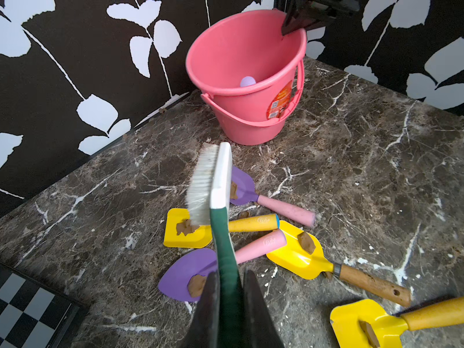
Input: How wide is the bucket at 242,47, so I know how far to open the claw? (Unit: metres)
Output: ~0.181 metres
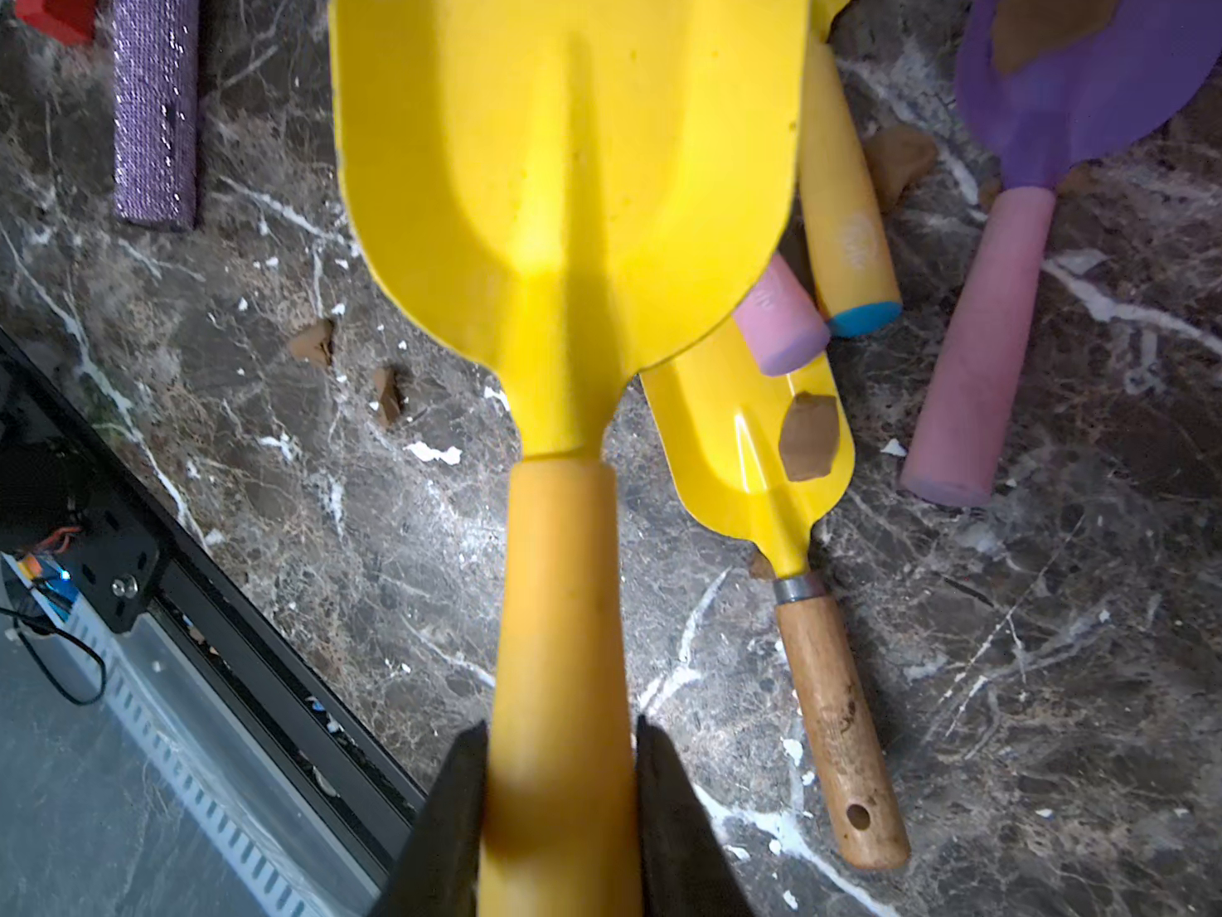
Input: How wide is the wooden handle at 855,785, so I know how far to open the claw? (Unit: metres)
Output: ~0.022 metres
